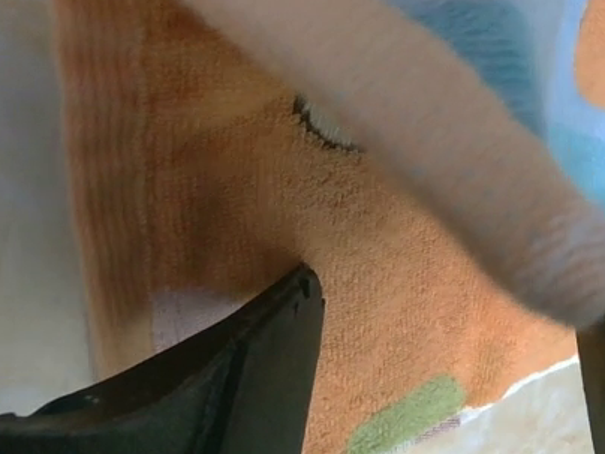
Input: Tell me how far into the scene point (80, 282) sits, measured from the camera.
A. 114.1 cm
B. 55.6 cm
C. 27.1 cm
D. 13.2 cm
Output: D. 13.2 cm
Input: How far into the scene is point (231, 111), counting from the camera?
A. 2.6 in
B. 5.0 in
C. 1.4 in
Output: B. 5.0 in
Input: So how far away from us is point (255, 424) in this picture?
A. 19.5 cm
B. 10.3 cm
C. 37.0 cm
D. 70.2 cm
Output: B. 10.3 cm
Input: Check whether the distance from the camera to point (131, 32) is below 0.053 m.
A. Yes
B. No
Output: B. No
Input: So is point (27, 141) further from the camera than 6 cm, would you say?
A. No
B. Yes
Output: B. Yes
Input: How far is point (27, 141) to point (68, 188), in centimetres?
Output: 1.1 cm
